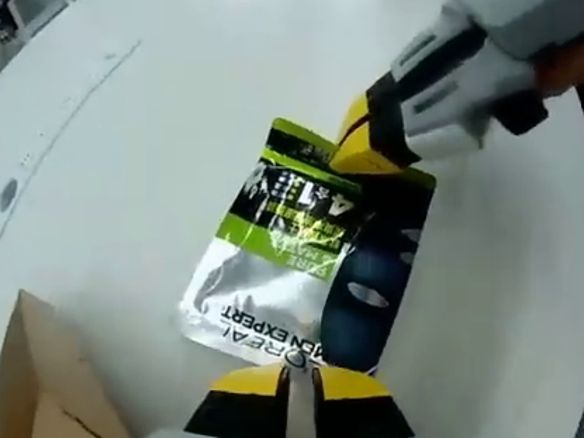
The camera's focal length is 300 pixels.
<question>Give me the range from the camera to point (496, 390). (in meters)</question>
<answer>0.131 meters</answer>
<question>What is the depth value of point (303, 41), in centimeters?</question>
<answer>26.4 centimeters</answer>
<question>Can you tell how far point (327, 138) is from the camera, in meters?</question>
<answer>0.210 meters</answer>
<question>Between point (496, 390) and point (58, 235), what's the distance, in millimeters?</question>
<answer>348 millimeters</answer>
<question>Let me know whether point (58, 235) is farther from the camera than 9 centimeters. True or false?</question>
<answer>True</answer>
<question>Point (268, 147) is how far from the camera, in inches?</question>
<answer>8.2 inches</answer>
